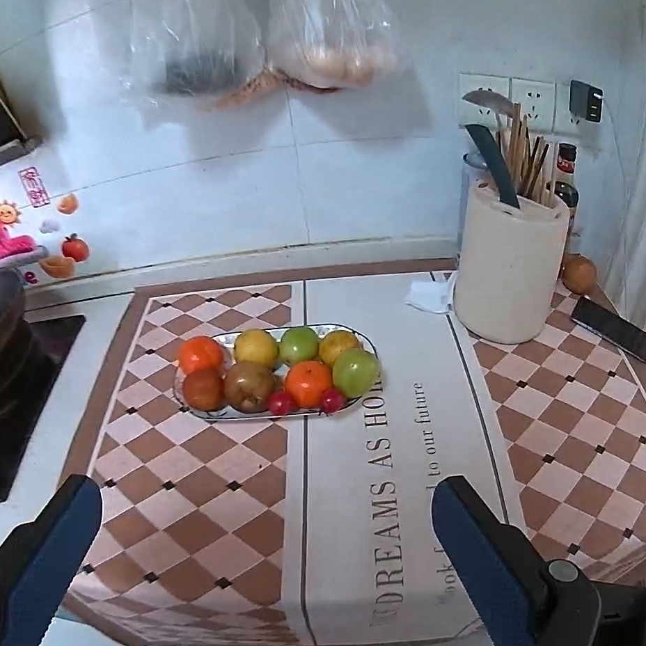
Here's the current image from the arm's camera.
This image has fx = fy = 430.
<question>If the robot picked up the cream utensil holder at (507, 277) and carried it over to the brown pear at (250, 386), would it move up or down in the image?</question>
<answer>Down</answer>
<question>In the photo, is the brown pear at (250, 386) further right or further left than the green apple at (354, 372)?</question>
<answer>Left</answer>
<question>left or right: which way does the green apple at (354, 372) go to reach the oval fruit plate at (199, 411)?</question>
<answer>Left</answer>
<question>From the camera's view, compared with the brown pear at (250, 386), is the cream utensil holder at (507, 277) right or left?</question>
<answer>Right</answer>
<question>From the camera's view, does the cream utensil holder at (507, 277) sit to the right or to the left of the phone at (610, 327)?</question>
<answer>Left</answer>
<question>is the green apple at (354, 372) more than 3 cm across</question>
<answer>Yes</answer>
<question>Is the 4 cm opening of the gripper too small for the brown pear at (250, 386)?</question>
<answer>Yes</answer>
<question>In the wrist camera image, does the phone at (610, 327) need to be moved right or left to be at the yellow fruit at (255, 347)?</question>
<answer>Left</answer>
